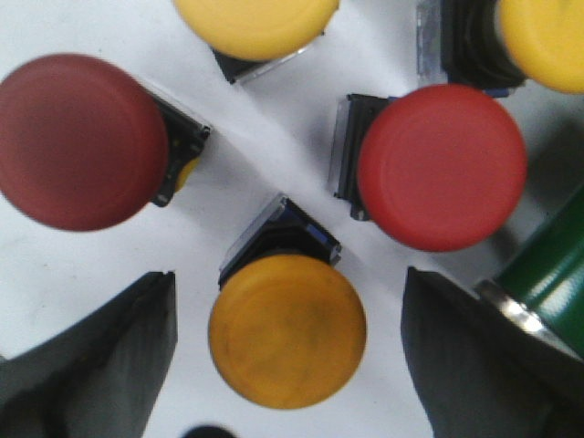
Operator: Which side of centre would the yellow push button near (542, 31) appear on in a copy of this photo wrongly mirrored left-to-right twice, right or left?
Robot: Right
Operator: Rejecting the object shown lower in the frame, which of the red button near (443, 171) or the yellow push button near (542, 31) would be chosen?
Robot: The yellow push button
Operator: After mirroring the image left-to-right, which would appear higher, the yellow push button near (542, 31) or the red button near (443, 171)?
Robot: The yellow push button
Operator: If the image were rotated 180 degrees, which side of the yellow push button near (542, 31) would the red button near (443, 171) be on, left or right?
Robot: Right
